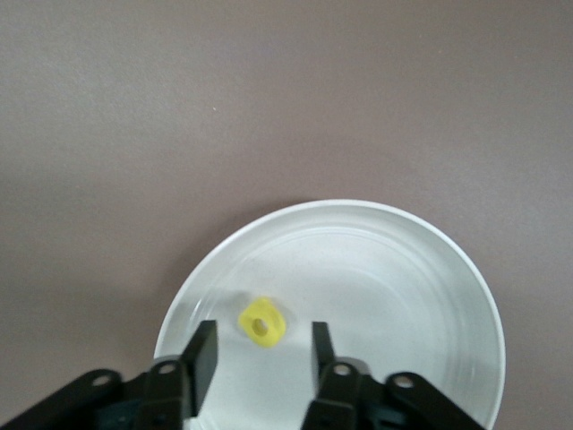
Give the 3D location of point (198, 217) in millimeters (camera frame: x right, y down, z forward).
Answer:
(-53, 1, 202)

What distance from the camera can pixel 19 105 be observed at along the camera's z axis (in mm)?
188

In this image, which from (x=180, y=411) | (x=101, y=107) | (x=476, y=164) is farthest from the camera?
(x=476, y=164)

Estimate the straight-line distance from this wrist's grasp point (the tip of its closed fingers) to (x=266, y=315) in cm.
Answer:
3.3

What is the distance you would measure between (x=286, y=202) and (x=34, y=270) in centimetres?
14.9

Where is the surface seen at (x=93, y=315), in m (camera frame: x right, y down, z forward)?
(-0.113, 0.058, 0.199)

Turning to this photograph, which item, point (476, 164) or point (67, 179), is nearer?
point (67, 179)

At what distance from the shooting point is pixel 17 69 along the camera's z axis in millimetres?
186

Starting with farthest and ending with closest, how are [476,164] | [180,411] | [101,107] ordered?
[476,164] > [101,107] > [180,411]

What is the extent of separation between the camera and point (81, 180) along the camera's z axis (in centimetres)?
19.4

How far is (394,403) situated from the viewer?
102 millimetres

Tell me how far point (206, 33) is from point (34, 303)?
182 mm

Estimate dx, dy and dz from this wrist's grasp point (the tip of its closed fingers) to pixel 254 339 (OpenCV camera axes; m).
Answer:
(-0.009, 0.010, 0.033)

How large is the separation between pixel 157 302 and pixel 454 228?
18.8 cm

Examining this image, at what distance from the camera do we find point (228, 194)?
0.664 feet

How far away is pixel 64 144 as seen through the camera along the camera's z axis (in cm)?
19.1

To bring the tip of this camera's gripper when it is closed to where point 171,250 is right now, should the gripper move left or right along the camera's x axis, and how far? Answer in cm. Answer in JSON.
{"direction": "left", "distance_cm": 5.7}

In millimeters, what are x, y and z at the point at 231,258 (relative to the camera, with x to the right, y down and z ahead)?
(-31, 23, 187)

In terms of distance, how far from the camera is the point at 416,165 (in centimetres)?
21.3

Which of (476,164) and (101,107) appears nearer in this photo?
(101,107)

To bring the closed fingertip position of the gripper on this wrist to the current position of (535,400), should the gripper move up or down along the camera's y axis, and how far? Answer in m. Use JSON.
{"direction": "down", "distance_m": 0.065}

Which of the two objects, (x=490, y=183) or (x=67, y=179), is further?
(x=490, y=183)

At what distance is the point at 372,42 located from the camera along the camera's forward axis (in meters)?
0.20

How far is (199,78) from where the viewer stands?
0.20 metres

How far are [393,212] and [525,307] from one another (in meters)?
0.12

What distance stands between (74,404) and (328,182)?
0.516 ft
